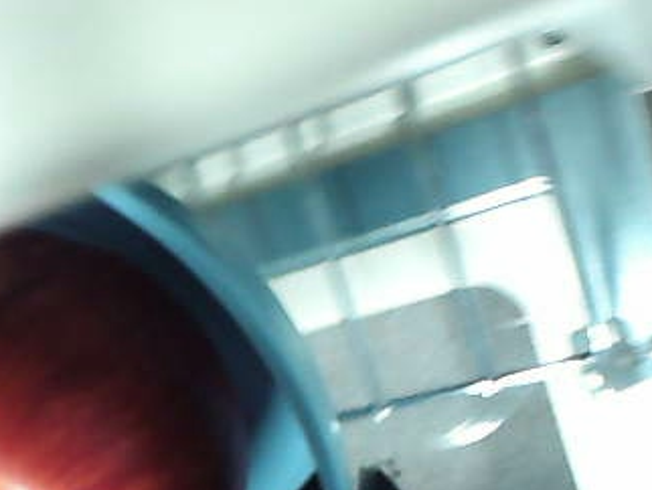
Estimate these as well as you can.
Query: How far is the spot at x=503, y=268 from me, looking through this camera?
(a) 24 centimeters (b) 17 centimeters
Result: (a) 24 centimeters
Query: I need to know if the spot at x=353, y=239 is closer than 40 centimeters to the camera.
(a) No (b) Yes
Result: (b) Yes
Query: Farther one, the spot at x=527, y=1 or the spot at x=57, y=397?
(a) the spot at x=527, y=1 (b) the spot at x=57, y=397
Result: (b) the spot at x=57, y=397
Query: Give the depth of the spot at x=436, y=90 relative to the camera.
(a) 22 centimeters (b) 91 centimeters (c) 45 centimeters
Result: (a) 22 centimeters
Query: distance camera the spot at x=596, y=94
(a) 12 centimeters (b) 23 centimeters
Result: (b) 23 centimeters
Query: What's the depth of the spot at x=569, y=430 in this frame?
(a) 11 centimeters (b) 54 centimeters (c) 25 centimeters (d) 5 centimeters
Result: (c) 25 centimeters
